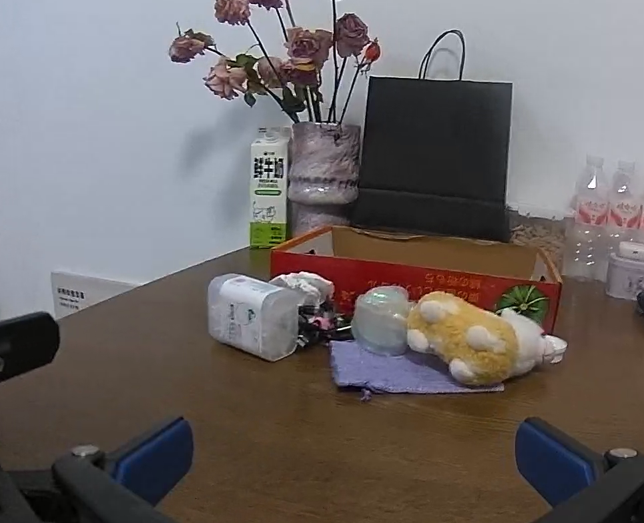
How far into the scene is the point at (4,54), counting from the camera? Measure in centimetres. 130.8 centimetres, roughly.
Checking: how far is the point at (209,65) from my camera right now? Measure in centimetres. 104.7 centimetres from the camera.
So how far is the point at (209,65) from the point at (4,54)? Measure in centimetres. I get 89.1 centimetres.
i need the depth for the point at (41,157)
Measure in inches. 51.3 inches or so.
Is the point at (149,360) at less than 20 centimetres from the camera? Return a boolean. False
